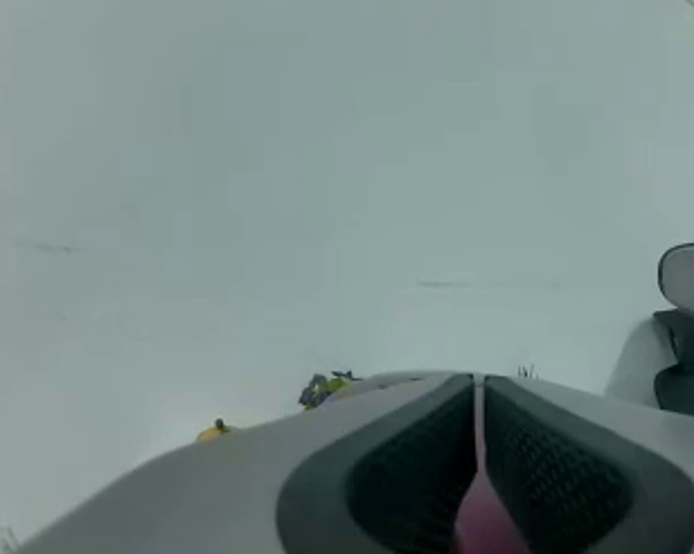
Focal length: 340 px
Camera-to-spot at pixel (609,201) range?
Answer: 62.6 centimetres
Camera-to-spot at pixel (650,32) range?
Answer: 57.7 centimetres
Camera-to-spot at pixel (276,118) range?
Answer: 59.6 centimetres
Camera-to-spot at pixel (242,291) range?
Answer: 62.1 centimetres
